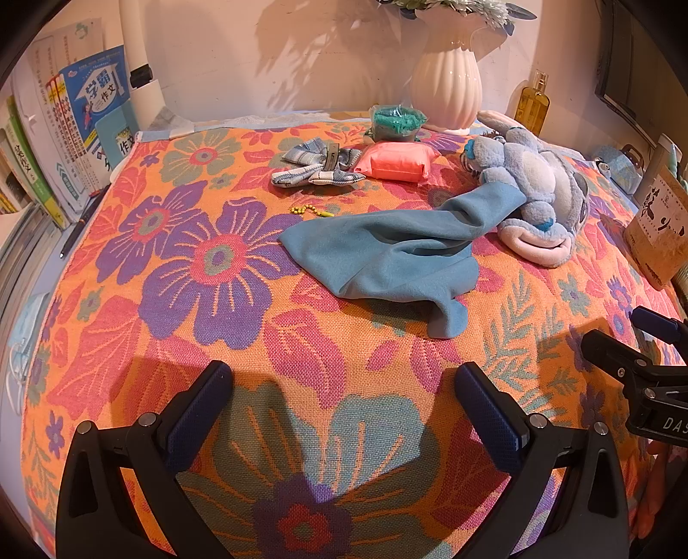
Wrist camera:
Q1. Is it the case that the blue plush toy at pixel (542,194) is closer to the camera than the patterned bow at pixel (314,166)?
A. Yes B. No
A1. A

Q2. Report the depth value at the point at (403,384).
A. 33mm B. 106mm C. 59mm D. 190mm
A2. B

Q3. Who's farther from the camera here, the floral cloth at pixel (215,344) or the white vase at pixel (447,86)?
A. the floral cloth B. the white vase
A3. B

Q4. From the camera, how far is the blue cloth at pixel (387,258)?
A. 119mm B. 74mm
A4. A

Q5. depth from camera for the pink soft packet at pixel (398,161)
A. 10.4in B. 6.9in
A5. B

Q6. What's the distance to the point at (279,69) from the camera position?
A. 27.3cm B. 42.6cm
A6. A

